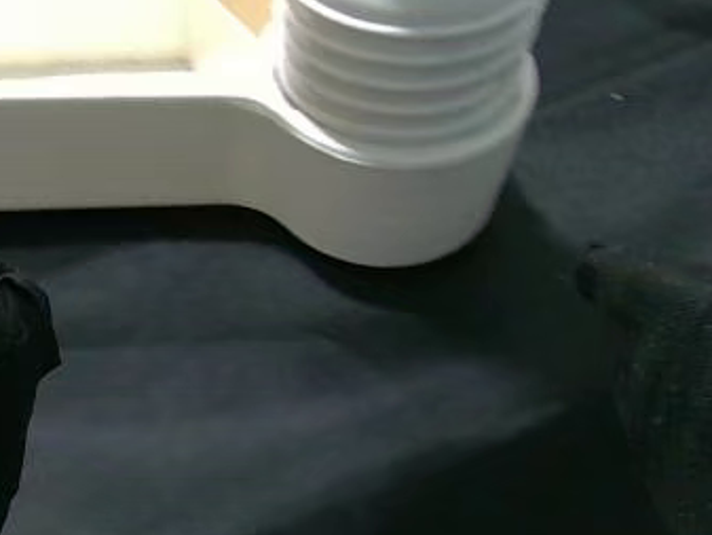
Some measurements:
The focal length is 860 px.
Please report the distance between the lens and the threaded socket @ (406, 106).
approx. 6.2in
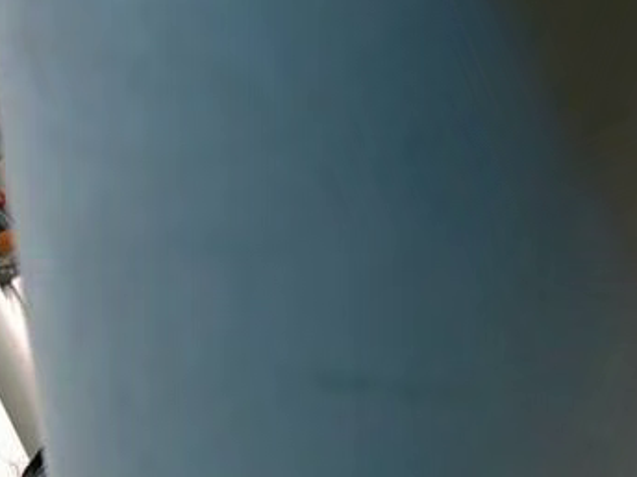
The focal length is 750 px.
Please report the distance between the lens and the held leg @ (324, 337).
approx. 2.0in
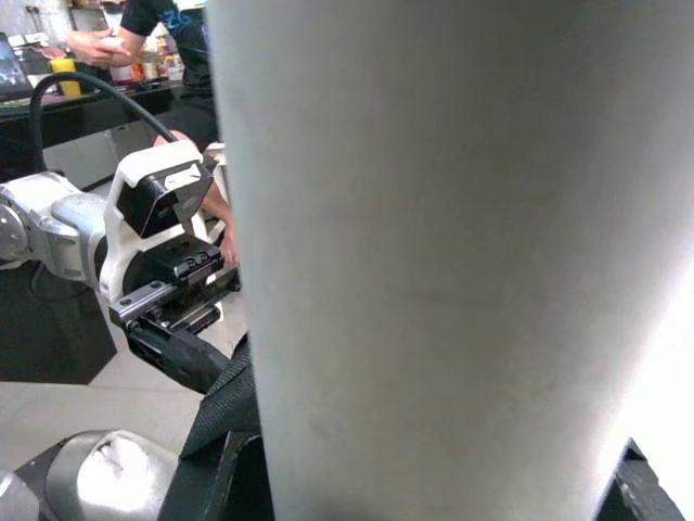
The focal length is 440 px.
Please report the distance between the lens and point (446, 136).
approx. 1.6in
